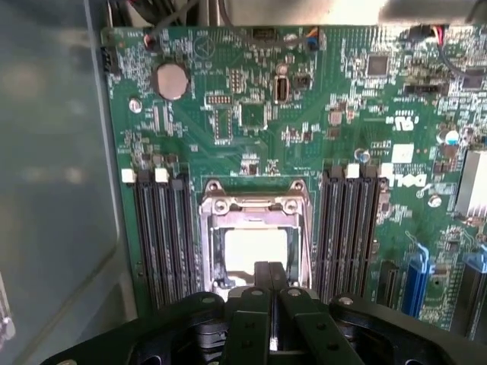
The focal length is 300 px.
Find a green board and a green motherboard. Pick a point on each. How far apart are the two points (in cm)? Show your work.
Green board: pixel (348, 112), depth ≈ 18.3 cm
Green motherboard: pixel (337, 138), depth ≈ 18.8 cm
Difference in the image plane ≈ 1.6 cm
Depth difference = 18.8 − 18.3 = 0.5 cm
Straight-line distance = √(difference in the image plane² + depth difference²) = √(1.6² + 0.5²) = 1.7 cm
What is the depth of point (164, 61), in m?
0.175
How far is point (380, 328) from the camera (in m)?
0.089
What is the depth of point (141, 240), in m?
0.206
